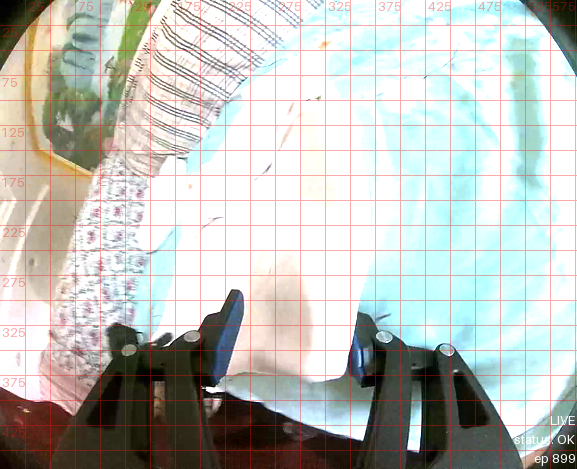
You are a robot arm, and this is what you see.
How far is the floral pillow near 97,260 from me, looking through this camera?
It's about 60.5 cm away.

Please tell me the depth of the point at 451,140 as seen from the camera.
Depth: 8.6 cm.

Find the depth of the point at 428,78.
11.0 cm, roughly.

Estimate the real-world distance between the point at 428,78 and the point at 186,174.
About 82.1 cm, straight-line.

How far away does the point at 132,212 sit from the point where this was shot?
That's 81.1 cm.

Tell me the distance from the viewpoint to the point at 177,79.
Somewhere near 48.1 cm.

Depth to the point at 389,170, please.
11.4 cm or so.

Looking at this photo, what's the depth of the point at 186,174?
The camera is 76.1 cm from the point at 186,174.

